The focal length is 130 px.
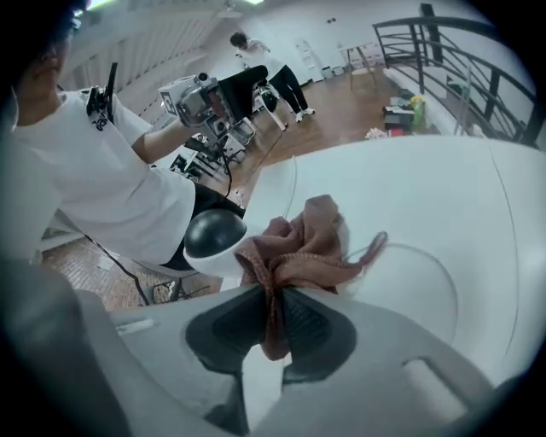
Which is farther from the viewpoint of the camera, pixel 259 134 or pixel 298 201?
pixel 259 134

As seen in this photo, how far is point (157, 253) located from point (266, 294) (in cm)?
44.6

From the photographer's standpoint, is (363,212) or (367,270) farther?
(363,212)

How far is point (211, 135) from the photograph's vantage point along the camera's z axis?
219mm

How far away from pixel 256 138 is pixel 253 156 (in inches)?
25.31

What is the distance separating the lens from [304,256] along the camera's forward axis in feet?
0.346

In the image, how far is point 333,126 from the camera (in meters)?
1.401

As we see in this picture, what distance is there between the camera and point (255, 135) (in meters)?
2.626

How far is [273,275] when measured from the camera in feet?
0.340

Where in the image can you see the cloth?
[293, 248]

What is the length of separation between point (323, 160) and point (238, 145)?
294.5 centimetres

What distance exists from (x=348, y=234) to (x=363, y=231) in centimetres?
1.6

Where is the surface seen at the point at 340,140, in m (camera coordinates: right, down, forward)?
(0.759, -0.915, 1.259)

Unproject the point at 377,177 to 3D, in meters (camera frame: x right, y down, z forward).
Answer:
(0.123, -0.050, 0.127)

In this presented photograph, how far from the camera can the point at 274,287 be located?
100 mm

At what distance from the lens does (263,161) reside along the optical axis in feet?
6.510

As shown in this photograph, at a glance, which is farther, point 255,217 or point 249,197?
point 249,197

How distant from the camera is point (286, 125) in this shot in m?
2.028
